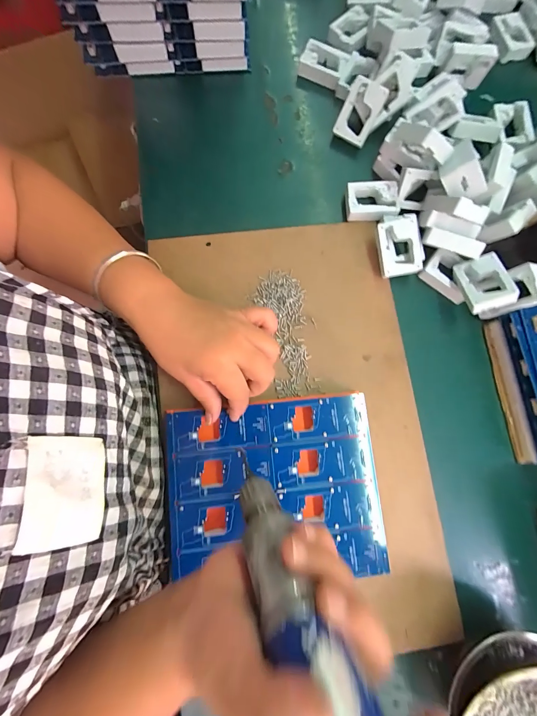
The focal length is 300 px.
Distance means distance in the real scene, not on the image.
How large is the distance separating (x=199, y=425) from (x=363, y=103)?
1.311ft

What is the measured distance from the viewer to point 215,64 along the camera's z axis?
1.190ft

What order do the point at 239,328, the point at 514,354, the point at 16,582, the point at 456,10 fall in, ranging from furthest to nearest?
the point at 456,10, the point at 514,354, the point at 239,328, the point at 16,582

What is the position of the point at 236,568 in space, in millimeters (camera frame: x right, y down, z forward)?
(-20, 128, 181)

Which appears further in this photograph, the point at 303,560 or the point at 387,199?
the point at 387,199

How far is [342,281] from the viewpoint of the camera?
0.332 metres

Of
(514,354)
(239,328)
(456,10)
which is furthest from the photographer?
(456,10)

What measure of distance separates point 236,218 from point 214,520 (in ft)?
1.077

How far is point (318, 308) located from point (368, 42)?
34.2 centimetres

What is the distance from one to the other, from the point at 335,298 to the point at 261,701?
0.302 m

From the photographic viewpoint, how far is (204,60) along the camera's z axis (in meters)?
0.356

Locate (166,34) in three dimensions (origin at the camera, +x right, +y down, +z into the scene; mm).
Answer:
(-113, -359, 330)

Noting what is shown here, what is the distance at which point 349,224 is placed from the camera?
343 mm

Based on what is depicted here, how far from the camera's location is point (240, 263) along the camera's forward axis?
33.0 cm

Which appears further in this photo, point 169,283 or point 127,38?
point 127,38

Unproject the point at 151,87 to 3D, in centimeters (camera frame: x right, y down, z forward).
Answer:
(-15.1, -34.9, 38.3)

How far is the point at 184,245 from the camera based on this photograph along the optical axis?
0.330 m

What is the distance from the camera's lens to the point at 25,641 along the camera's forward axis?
139 millimetres

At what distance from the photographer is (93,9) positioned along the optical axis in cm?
29.9

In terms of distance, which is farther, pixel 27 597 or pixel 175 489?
pixel 175 489

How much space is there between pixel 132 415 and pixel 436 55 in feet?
1.781

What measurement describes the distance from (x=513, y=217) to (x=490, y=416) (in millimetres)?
206

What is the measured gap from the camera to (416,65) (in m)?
0.341
